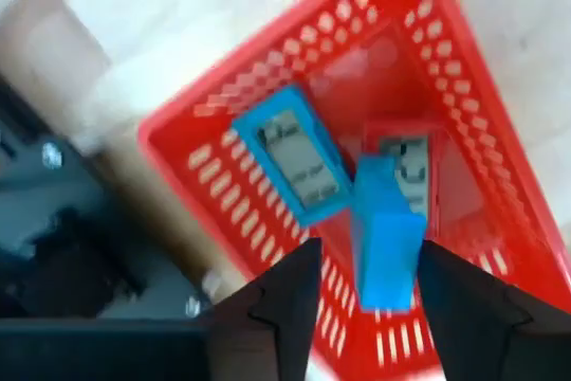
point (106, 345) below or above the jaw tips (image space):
below
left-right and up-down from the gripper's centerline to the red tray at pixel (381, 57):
1.0 centimetres right; 6.0 centimetres up
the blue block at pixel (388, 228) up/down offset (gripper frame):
1.4 centimetres up
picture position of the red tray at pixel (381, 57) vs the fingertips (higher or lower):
higher
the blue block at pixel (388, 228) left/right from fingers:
0.5 centimetres right
